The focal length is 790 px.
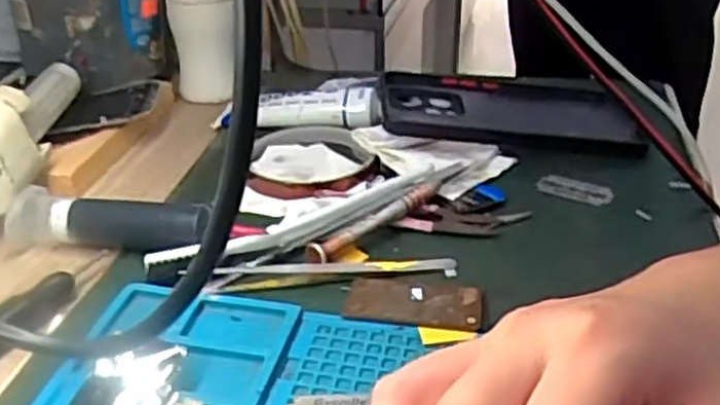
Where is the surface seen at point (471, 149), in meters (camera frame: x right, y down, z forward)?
(0.067, -0.032, 0.482)

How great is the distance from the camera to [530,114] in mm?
525

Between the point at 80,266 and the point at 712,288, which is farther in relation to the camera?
the point at 80,266

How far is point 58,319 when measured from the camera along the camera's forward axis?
361mm

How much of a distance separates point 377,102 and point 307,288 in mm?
177

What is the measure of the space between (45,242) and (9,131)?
62 millimetres

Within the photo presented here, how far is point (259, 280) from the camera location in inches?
14.78

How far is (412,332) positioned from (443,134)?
167 mm

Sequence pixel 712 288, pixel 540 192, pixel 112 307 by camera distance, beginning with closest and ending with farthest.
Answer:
pixel 712 288
pixel 112 307
pixel 540 192

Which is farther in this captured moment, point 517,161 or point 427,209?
point 517,161

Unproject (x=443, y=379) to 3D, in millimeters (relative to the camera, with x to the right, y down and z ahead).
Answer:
(25, 54, 242)

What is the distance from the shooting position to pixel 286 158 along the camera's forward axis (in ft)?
1.619

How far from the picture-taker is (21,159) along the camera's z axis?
0.405m

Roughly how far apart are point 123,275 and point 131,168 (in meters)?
0.125

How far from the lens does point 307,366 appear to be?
0.326m

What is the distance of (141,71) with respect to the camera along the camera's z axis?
58.0 cm

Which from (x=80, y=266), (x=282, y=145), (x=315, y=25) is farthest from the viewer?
(x=315, y=25)

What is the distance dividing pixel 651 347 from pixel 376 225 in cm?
19.6

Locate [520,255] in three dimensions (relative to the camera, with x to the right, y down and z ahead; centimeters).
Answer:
(8.0, 2.7, 40.2)

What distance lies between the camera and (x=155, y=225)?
0.394 metres

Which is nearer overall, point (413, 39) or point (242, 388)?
point (242, 388)

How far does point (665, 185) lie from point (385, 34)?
80.3 centimetres

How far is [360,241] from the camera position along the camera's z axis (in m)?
0.406
